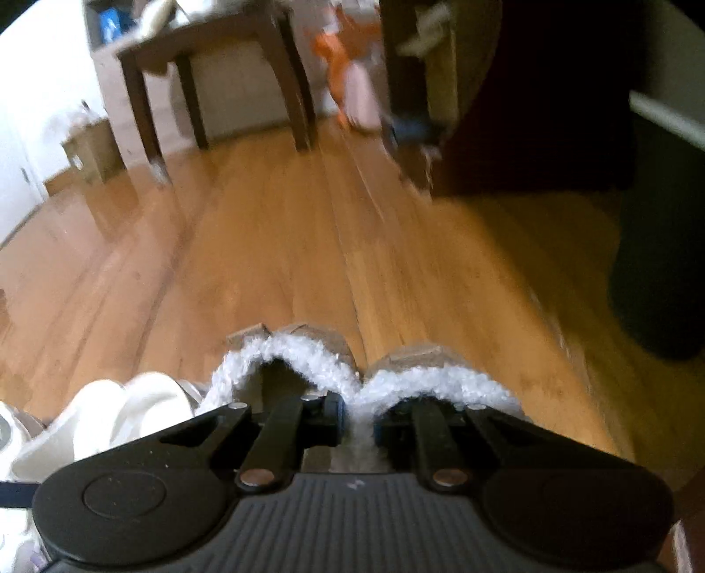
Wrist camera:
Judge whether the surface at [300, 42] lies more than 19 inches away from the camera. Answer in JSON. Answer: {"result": true}
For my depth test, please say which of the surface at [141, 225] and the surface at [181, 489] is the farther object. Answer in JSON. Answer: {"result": "surface at [141, 225]"}
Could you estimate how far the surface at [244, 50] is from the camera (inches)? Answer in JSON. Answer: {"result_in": 34.4}
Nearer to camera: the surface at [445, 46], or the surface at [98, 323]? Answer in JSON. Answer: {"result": "surface at [98, 323]"}
